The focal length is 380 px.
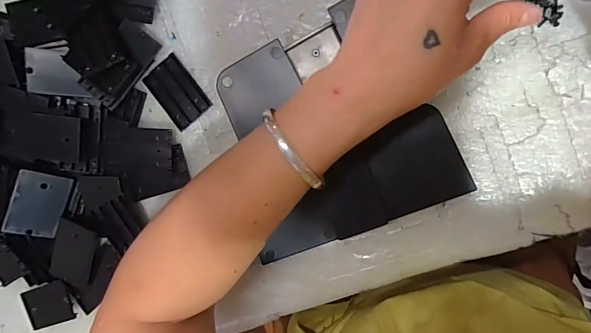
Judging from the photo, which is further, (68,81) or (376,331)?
(68,81)

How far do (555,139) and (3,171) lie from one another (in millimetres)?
431

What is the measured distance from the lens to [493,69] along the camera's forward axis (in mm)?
266

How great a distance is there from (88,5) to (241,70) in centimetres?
13.7

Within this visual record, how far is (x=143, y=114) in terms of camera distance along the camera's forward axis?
0.333 meters

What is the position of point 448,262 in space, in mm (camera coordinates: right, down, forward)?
(117, 73, 284)

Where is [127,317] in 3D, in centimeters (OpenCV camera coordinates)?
(-9.6, 8.7, 23.0)

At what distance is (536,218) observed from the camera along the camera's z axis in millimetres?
266

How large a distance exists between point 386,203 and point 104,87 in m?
0.237

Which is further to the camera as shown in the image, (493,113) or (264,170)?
(493,113)

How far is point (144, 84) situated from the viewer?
1.080 feet

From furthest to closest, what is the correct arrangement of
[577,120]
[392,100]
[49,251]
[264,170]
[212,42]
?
[49,251]
[212,42]
[577,120]
[264,170]
[392,100]

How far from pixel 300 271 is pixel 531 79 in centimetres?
22.6

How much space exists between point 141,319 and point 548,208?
11.00 inches

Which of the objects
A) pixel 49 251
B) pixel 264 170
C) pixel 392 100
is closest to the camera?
pixel 392 100

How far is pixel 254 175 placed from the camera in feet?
0.722

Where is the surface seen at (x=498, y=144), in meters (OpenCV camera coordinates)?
(0.149, -0.016, 0.269)

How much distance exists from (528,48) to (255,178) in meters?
0.214

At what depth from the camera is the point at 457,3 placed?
175 millimetres

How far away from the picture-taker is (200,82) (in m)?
0.319

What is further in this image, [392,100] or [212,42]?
[212,42]

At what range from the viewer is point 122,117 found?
1.080 ft

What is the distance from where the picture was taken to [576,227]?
0.262 meters
